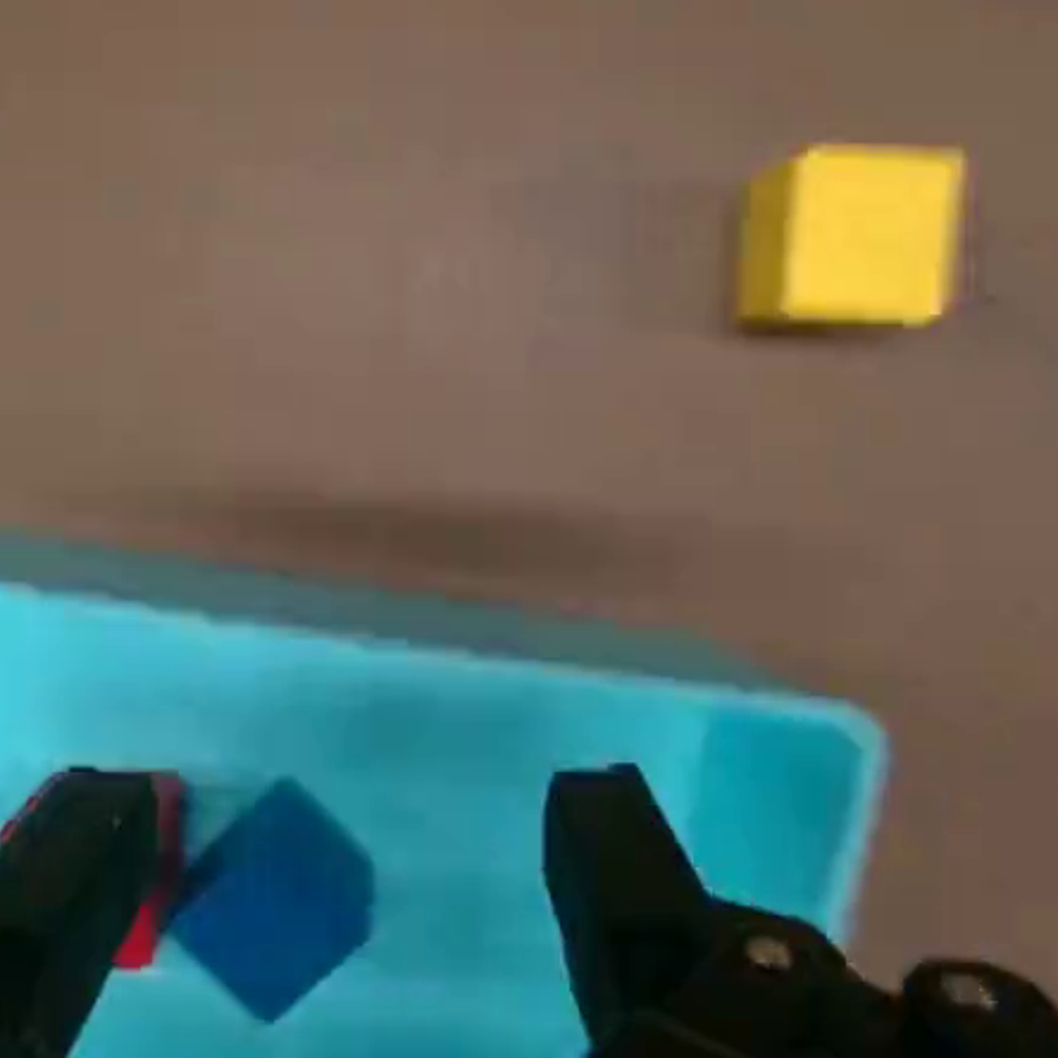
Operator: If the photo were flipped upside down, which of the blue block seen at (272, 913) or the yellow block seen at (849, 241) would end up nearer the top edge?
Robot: the blue block
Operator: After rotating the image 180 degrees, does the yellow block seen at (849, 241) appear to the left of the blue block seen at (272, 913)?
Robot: yes
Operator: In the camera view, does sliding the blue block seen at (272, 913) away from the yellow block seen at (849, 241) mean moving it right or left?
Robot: left
